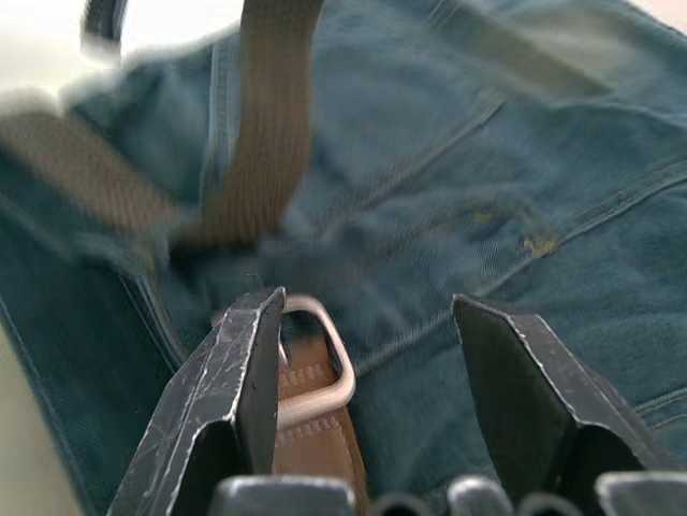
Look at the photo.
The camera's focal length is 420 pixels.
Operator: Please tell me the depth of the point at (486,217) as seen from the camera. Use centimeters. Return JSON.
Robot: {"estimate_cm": 20.6}
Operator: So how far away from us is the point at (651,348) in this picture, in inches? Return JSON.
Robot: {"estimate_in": 7.2}
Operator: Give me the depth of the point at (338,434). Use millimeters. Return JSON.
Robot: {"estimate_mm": 129}
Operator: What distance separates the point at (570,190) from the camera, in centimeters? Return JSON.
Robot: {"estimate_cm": 22.6}
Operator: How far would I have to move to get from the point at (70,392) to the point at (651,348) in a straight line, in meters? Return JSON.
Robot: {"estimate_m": 0.229}
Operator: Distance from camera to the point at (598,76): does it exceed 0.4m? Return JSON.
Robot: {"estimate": false}
